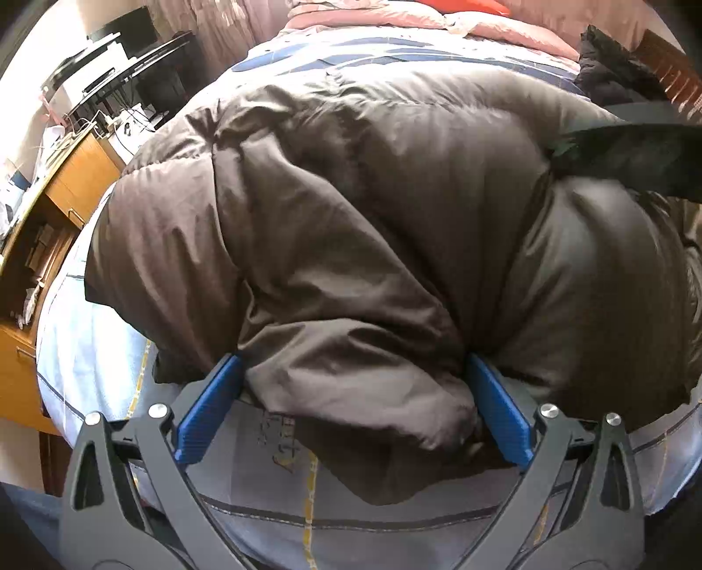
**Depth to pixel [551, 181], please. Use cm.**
7.9 centimetres

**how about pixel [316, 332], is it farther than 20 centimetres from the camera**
no

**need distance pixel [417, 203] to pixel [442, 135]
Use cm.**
2.9 centimetres

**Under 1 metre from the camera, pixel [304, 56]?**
yes

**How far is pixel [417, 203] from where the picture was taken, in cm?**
9.1 centimetres

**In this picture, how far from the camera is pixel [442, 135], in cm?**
8.6 centimetres

